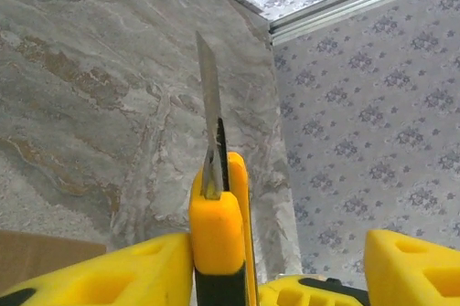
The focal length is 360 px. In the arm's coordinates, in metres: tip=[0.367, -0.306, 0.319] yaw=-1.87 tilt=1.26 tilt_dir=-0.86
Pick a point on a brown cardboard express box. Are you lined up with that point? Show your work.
Brown cardboard express box: at (8, 258)
Where the gripper would land, going straight down: (12, 267)
Gap right in the picture: about -0.002 m
Gap up in the picture: about 0.004 m
Picture right, in the arm's axes = (cos(yaw), sin(yaw)) = (cos(-1.87), sin(-1.87)) = (-0.295, -0.956)
Picture up, in the arm's axes = (-sin(yaw), cos(yaw)) = (0.956, -0.295)
Move = gap right * picture right + gap up * picture up = -0.002 * (-0.295, -0.956) + 0.004 * (0.956, -0.295) = (0.004, 0.001) m
New position = tip + move = (0.367, -0.306) + (0.004, 0.001) = (0.371, -0.305) m
Length of the move = sqrt(0.004^2 + 0.001^2) = 0.004 m
Lined up (within 0.02 m)? 0.004 < 0.02, so yes
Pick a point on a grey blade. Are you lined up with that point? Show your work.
Grey blade: at (216, 158)
Where the gripper would land, going straight down: (12, 267)
Gap right in the picture: about -0.022 m (measured parallel to the ground, though from here the point appears right of the landing spot)
Gap up in the picture: about 0.018 m
Picture right, in the arm's axes = (cos(yaw), sin(yaw)) = (cos(-1.87), sin(-1.87)) = (-0.295, -0.956)
Picture up, in the arm's axes = (-sin(yaw), cos(yaw)) = (0.956, -0.295)
Move = gap right * picture right + gap up * picture up = -0.022 * (-0.295, -0.956) + 0.018 * (0.956, -0.295) = (0.024, 0.016) m
New position = tip + move = (0.367, -0.306) + (0.024, 0.016) = (0.391, -0.290) m
Length of the move = sqrt(0.024^2 + 0.016^2) = 0.029 m
Lined up (within 0.02 m)? 0.029 >= 0.02, so no
